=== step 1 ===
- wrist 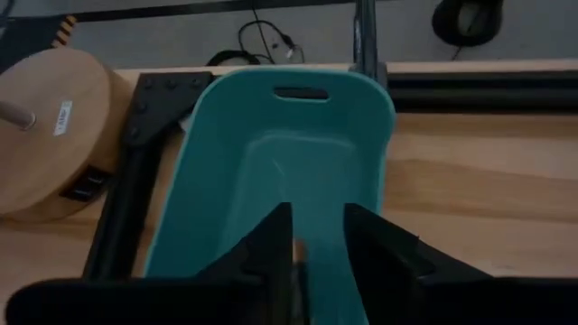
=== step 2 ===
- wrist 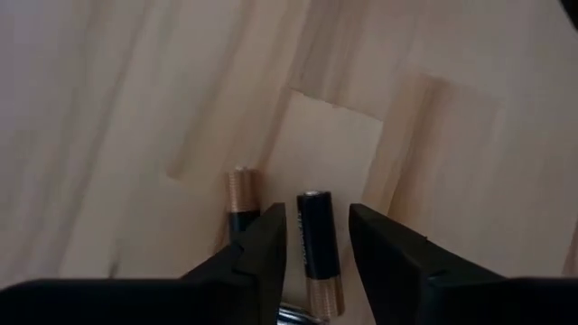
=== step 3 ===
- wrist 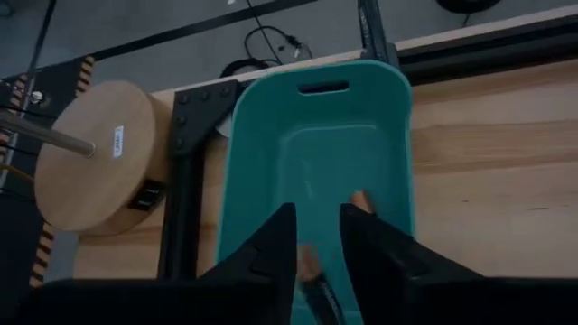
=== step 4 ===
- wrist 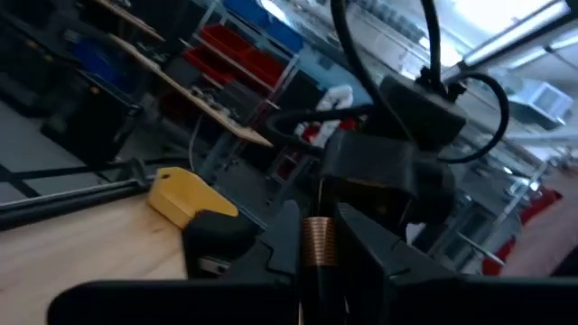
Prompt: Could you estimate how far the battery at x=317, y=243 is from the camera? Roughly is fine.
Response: 9 cm

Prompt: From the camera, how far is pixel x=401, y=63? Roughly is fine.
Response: 381 cm

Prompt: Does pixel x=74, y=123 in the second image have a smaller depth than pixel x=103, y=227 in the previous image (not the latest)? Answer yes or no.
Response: yes

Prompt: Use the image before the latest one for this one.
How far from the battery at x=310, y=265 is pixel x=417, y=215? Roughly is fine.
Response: 8 cm

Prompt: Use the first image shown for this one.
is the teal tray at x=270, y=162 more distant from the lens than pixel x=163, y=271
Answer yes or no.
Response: yes

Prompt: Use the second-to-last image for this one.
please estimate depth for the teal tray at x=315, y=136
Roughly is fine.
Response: 22 cm

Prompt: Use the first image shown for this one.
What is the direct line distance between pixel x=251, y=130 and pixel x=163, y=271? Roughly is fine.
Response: 10 cm

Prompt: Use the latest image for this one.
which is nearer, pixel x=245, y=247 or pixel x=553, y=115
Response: pixel x=245, y=247

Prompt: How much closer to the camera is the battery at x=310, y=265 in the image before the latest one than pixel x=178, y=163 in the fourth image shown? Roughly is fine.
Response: 280 cm

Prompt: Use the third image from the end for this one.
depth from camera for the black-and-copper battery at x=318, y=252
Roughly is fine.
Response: 11 cm

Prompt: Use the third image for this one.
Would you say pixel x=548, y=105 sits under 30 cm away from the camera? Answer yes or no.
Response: yes

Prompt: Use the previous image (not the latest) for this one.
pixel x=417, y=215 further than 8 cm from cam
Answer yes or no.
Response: yes

